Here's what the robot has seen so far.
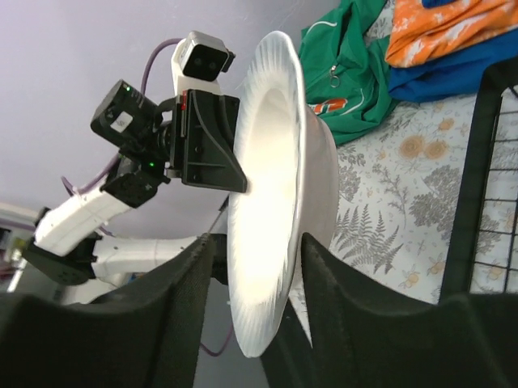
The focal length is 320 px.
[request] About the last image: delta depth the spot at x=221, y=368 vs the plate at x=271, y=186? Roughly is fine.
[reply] 41 cm
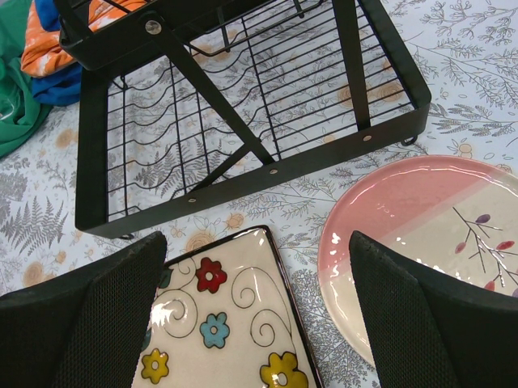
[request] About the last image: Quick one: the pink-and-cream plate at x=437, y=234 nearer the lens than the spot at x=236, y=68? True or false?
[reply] true
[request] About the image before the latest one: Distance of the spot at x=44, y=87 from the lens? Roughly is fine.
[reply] 67 cm
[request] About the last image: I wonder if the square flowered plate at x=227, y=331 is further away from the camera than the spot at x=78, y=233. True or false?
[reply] false
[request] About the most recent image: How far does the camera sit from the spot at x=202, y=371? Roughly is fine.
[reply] 33 cm
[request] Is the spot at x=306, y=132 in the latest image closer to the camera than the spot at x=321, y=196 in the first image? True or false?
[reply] false
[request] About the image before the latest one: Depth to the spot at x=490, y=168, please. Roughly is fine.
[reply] 38 cm
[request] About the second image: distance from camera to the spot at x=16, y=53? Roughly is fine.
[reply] 68 cm
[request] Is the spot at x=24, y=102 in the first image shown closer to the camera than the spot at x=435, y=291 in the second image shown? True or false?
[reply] false
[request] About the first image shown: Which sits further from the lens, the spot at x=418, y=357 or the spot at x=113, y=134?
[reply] the spot at x=113, y=134
